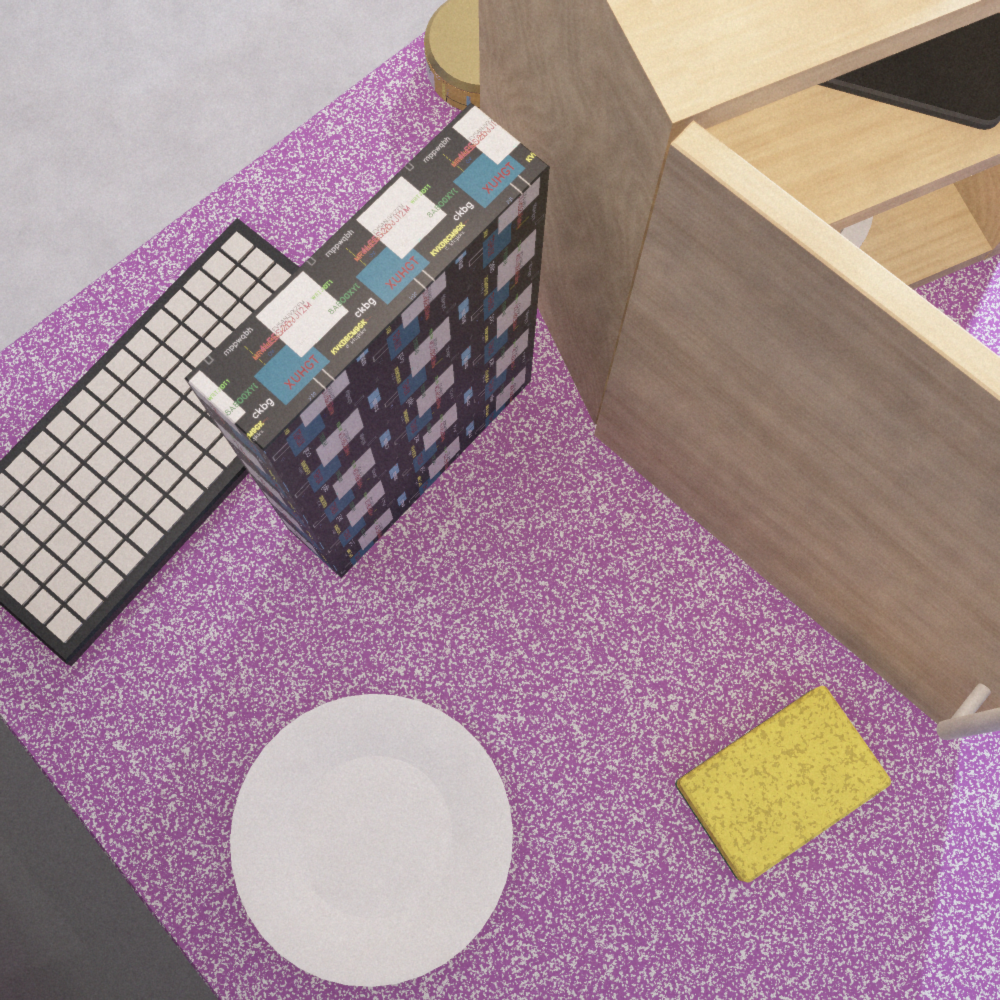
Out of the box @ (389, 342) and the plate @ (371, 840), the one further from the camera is the plate.
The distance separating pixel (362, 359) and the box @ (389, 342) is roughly 19 mm.
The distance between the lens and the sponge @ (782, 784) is 762 mm.
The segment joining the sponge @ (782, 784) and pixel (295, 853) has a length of 305 mm.
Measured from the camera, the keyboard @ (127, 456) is 825 mm away.
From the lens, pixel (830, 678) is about 804 mm away.
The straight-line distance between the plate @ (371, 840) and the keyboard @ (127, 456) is 299 mm.
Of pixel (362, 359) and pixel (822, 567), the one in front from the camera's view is pixel (362, 359).
